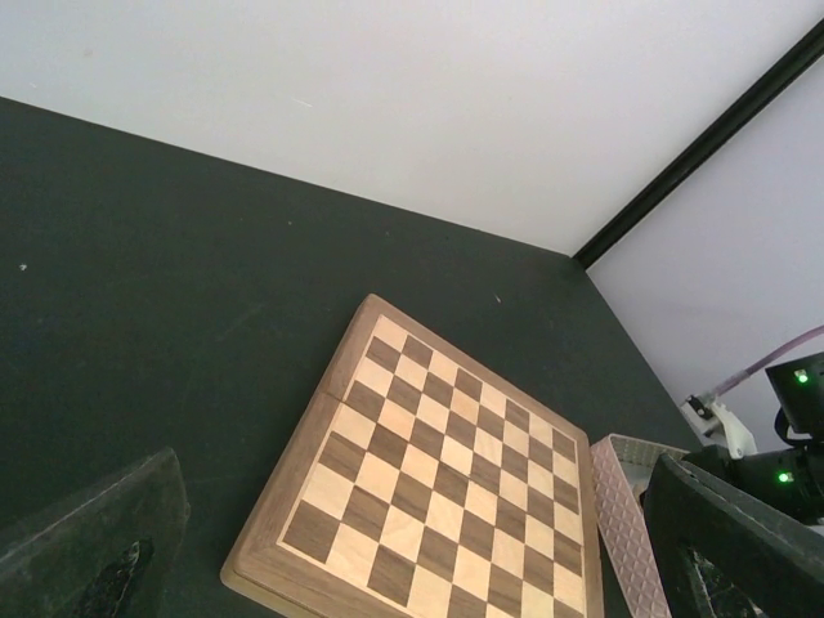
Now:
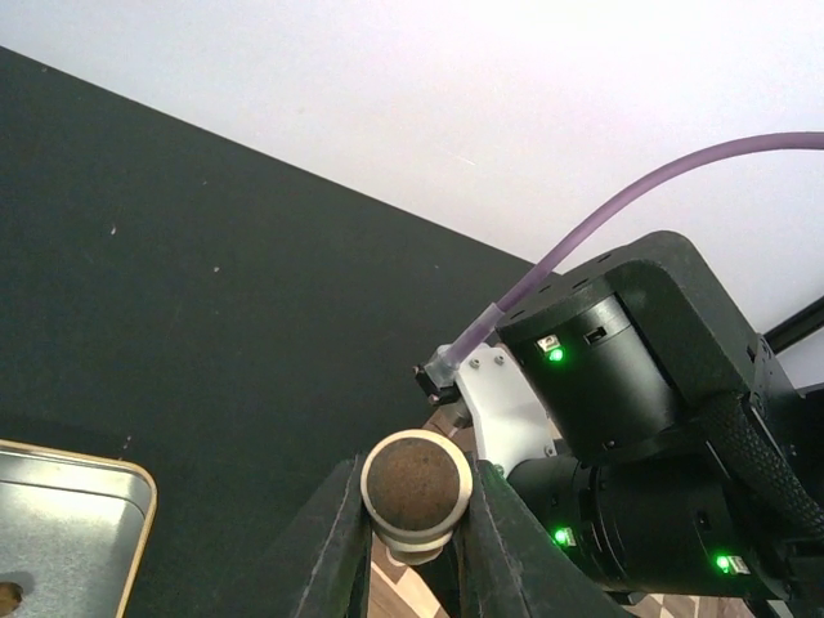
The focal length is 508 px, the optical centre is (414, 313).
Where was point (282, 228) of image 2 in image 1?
[100, 203]
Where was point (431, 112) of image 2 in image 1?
[254, 49]
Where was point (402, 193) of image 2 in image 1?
[234, 145]
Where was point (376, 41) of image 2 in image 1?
out of view
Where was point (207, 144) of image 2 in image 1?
out of view
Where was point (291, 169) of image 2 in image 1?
[92, 128]
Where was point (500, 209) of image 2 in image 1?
[343, 151]
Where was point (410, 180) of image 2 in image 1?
[241, 129]
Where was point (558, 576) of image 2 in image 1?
on the gripper
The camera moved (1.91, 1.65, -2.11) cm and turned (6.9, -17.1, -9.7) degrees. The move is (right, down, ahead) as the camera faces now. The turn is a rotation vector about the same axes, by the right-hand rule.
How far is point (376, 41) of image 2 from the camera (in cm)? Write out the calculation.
Match in image 1: out of view, so can't triangulate
Depth ≈ 51.3 cm
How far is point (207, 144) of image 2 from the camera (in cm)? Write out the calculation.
Match in image 1: out of view, so can't triangulate
Depth ≈ 53.6 cm
